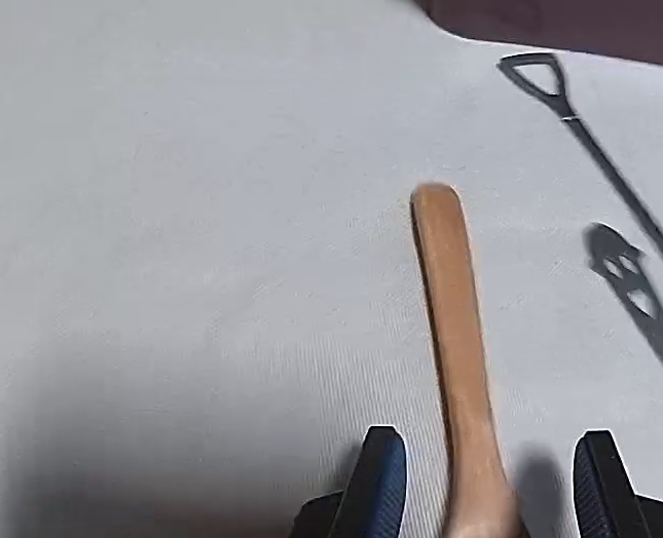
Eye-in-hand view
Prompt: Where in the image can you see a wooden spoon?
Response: 483,510

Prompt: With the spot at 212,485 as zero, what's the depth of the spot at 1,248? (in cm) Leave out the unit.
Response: 3.2

